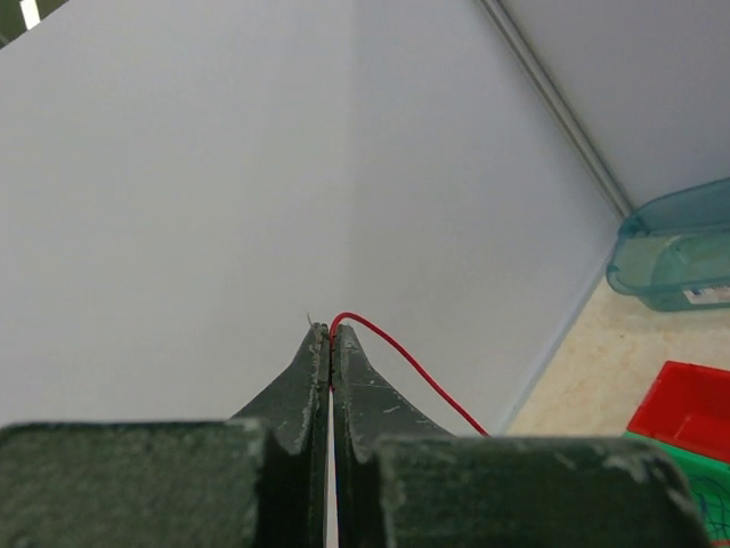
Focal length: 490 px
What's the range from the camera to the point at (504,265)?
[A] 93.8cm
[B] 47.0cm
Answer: A
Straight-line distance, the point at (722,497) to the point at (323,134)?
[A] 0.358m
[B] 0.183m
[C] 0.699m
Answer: C
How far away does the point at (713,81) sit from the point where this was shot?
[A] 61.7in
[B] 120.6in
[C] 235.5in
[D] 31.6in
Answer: D
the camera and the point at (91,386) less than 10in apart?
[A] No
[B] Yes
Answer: A
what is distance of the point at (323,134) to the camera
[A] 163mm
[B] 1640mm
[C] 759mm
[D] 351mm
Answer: C
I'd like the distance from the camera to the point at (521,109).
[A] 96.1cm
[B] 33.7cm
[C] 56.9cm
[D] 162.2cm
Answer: A
